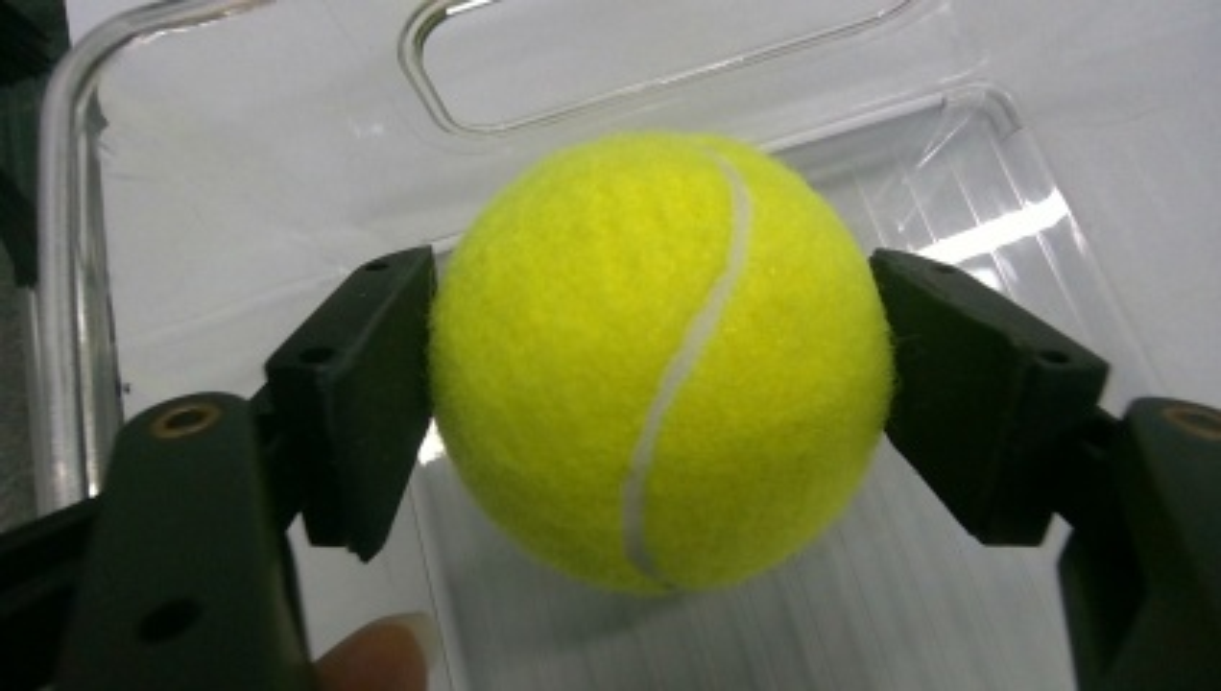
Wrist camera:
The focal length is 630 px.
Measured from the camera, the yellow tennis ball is 77 mm away.
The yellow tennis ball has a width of 68 mm.
